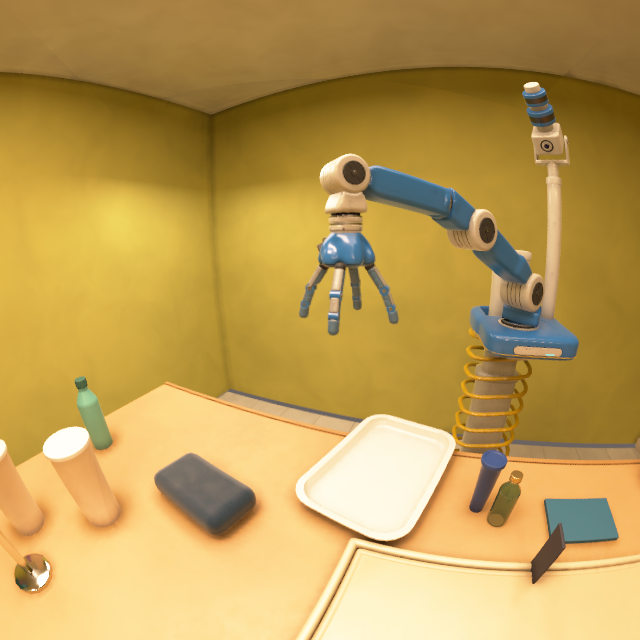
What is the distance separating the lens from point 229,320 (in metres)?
2.661

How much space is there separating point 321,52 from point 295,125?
63.8 centimetres

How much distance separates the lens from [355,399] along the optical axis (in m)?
2.341

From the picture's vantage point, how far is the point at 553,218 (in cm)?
76.6

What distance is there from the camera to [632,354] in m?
1.339

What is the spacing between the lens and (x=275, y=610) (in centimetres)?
31.6

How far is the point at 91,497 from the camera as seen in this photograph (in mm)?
398

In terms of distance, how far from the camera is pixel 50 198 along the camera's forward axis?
3.807 feet

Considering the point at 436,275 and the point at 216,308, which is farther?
the point at 216,308

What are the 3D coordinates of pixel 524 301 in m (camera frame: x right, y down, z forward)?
(0.579, -0.052, 0.737)

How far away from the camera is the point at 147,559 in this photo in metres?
0.374

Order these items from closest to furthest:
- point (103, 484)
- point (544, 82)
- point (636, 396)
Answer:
point (103, 484) < point (544, 82) < point (636, 396)

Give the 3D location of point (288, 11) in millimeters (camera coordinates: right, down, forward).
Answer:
(-152, -1490, 942)

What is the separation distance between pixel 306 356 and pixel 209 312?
3.075 feet

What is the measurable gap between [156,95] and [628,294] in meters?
3.566

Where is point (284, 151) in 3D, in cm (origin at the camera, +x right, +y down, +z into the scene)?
(-26.3, -124.8, 203.2)

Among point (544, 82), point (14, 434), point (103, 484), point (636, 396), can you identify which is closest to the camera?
point (103, 484)

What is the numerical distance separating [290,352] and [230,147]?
1789 mm

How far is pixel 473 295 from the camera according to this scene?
178.3cm

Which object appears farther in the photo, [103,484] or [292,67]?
[292,67]

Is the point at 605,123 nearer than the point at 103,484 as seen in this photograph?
No

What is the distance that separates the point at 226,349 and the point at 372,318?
1433 mm

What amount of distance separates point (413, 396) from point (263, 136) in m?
2.278
